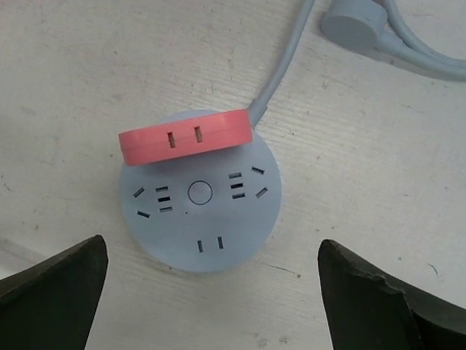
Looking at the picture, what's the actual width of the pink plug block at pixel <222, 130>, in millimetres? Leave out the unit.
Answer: 16
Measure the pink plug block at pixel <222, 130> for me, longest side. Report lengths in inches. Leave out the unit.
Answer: 2.4
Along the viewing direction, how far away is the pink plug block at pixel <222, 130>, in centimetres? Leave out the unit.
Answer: 18.3
